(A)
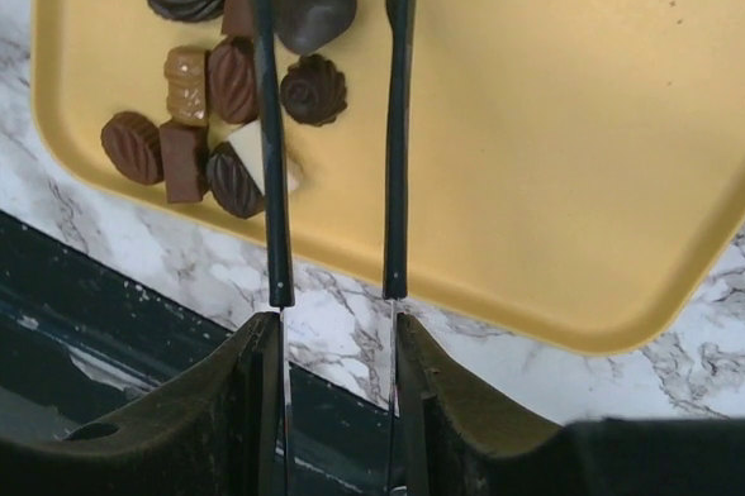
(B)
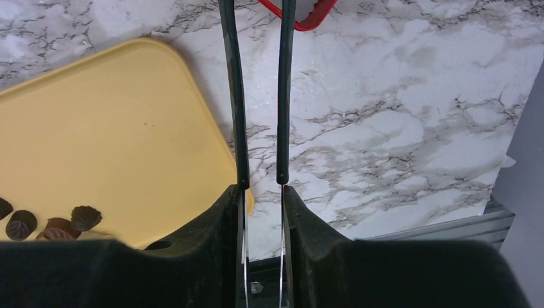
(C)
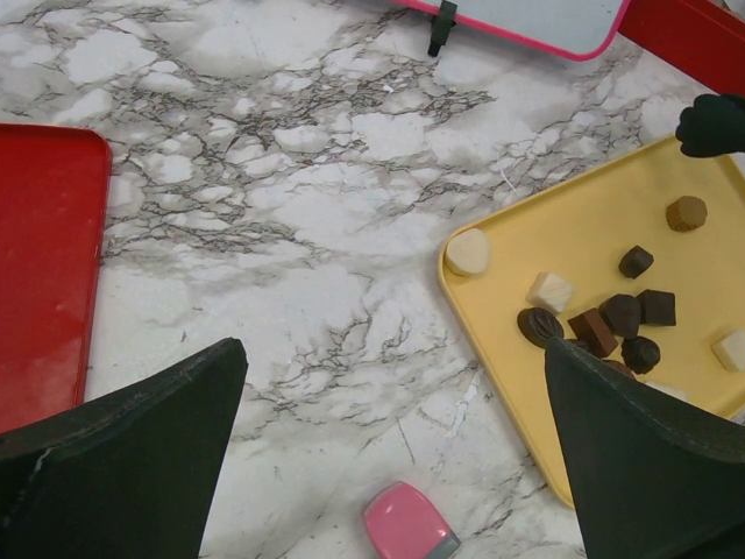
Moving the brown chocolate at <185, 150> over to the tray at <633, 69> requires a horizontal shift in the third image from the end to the right.
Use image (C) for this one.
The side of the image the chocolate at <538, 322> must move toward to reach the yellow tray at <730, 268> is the right.
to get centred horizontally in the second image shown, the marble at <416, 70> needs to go left.
